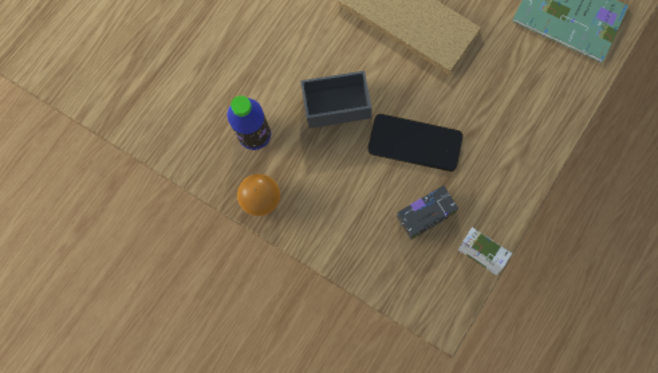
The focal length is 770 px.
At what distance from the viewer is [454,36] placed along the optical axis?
1.366 m

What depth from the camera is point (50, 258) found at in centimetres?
213.8

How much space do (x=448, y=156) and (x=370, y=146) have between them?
0.448 feet

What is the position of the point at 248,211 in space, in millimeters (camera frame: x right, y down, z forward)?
(-130, 40, 1281)

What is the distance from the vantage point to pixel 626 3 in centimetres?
138.7

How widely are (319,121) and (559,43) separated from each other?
1.529 ft

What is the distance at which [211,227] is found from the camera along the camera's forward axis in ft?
6.999

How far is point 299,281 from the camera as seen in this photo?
208.0 centimetres

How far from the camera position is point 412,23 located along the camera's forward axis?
4.519 feet

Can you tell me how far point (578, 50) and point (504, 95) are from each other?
166mm

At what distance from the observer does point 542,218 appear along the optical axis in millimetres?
2084

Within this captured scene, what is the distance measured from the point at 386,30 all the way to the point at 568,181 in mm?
965

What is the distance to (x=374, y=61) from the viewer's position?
1384 millimetres

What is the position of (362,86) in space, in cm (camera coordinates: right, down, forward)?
(6.0, -17.9, 137.0)

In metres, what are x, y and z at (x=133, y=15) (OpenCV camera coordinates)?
(-0.349, -0.308, 1.433)

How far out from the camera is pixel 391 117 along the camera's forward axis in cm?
134.6
